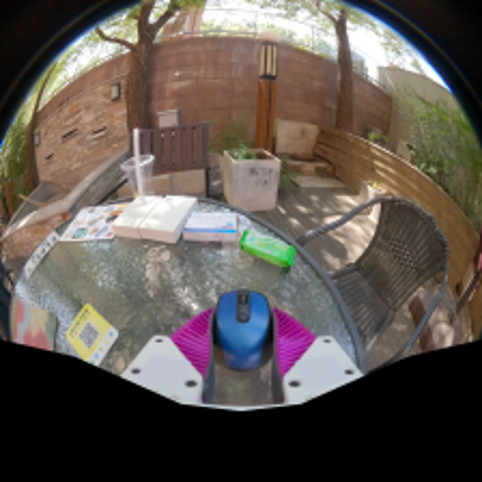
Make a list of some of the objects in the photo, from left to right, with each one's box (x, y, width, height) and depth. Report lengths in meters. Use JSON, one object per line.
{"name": "white paper box", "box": [112, 196, 86, 47], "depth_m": 0.330}
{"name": "clear plastic cup", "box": [120, 155, 35, 43], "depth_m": 0.366}
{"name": "brown wooden chair", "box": [140, 123, 69, 75], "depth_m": 0.910}
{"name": "white paper box", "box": [183, 213, 56, 28], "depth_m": 0.324}
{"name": "stone planter", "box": [222, 148, 60, 63], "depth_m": 1.542}
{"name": "green plastic packet", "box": [239, 230, 56, 37], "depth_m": 0.292}
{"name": "stone planter", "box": [357, 181, 30, 38], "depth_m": 1.837}

